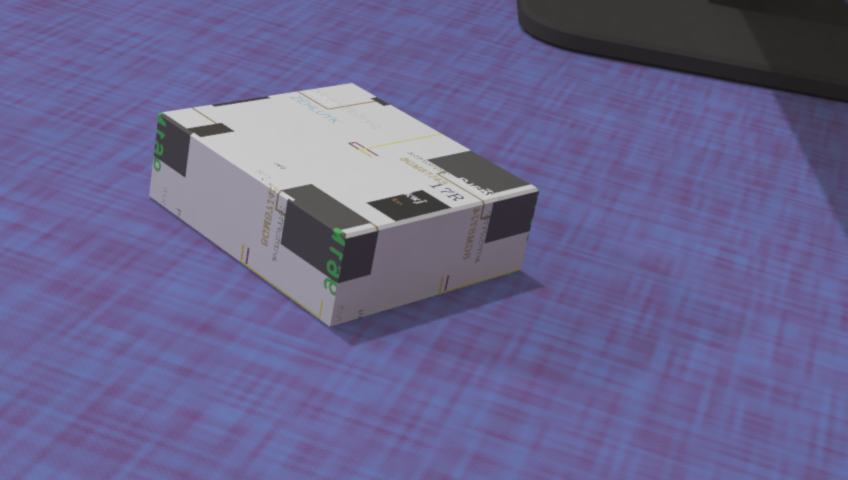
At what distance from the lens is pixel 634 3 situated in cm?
68.1

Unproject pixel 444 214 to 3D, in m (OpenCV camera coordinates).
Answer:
(0.005, -0.007, 0.402)

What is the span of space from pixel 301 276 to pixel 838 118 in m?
0.309

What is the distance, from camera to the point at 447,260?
412 mm

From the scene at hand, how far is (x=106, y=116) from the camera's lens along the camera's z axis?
19.10 inches

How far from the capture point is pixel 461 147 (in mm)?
443

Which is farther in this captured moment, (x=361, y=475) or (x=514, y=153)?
(x=514, y=153)

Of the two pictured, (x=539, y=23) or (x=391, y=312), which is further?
(x=539, y=23)

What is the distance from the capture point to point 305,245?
390 millimetres

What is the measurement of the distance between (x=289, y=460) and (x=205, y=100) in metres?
0.207

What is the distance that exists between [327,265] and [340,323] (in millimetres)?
17

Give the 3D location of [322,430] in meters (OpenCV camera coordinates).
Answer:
(-0.023, 0.044, 0.347)

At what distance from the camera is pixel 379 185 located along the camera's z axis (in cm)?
40.8

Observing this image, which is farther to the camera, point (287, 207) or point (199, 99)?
point (199, 99)

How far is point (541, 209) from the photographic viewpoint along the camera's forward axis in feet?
1.582

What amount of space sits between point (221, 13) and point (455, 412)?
280 millimetres

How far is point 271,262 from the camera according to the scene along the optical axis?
0.402m
